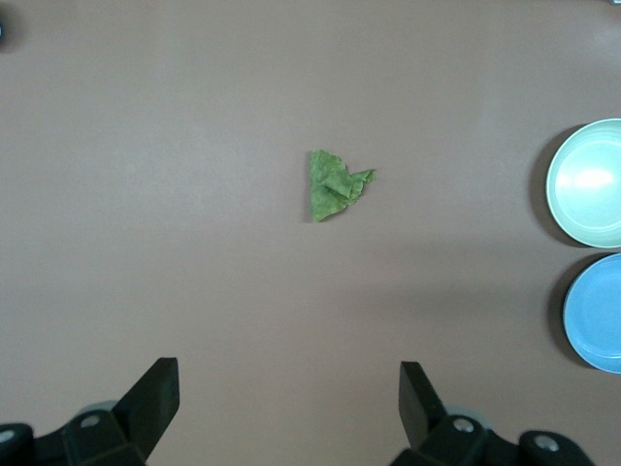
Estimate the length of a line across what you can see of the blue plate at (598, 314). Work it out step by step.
Real size: about 16.0 cm
Opposite edges: (591, 265), (591, 365)
Apparent size = 365 - 265 = 100 px
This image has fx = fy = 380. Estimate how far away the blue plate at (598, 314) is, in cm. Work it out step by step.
Depth = focal length * real size / apparent size = 380 * 16.0 / 100 = 60.8 cm
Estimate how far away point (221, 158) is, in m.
0.605
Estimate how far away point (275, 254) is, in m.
0.614
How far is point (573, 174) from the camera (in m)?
0.590
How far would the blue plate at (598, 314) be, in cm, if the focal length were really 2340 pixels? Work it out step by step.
Depth = focal length * real size / apparent size = 2340 * 16.0 / 100 = 374.4 cm
